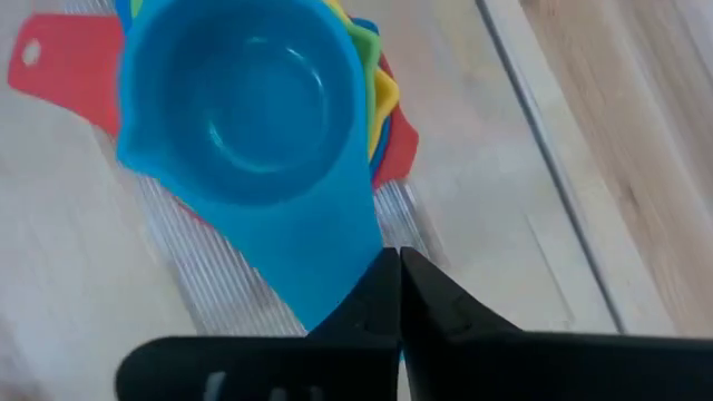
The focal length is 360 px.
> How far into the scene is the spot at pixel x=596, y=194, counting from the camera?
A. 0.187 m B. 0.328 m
A
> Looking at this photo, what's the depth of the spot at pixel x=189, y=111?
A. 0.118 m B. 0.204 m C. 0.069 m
A
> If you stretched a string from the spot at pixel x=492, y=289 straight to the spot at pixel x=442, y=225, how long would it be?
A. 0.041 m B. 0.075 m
A
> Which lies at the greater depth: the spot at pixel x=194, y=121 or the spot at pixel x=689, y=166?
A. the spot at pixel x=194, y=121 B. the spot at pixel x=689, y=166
B
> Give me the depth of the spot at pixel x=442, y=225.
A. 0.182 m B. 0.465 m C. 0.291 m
A
